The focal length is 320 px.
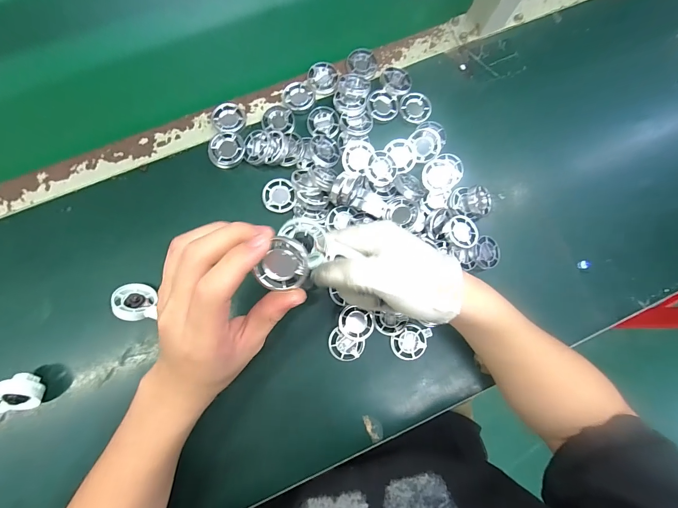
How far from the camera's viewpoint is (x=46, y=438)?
34.7 cm

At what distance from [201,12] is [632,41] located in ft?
1.983

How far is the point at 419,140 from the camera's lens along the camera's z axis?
1.225 ft

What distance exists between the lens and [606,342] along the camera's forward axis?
1486 mm

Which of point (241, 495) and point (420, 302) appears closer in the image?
point (420, 302)

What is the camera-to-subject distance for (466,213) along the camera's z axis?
1.222 feet

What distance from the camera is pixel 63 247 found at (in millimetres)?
356

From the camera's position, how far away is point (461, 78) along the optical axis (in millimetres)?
414

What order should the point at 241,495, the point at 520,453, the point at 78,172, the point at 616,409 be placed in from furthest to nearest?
the point at 520,453
the point at 78,172
the point at 241,495
the point at 616,409

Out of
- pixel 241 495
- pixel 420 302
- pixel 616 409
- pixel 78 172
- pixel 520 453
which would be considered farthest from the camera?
pixel 520 453

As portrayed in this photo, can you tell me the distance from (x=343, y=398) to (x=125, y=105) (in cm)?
46.0

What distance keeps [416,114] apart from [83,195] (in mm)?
406

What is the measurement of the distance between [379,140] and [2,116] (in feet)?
1.518

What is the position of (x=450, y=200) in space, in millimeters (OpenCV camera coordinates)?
(132, -64, 373)

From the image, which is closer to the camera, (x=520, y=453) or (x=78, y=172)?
(x=78, y=172)

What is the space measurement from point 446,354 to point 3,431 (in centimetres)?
48.8

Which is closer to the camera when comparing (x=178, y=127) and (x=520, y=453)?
(x=178, y=127)

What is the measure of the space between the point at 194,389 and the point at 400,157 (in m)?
0.311

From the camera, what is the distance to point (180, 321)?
0.624 feet

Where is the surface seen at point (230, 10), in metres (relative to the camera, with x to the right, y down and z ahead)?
(-0.149, -0.336, 0.434)

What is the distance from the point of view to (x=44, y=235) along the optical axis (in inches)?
14.01

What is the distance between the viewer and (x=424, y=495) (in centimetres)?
35.9

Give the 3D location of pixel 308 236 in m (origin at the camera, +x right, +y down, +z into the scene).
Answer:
(-0.024, -0.014, 0.245)
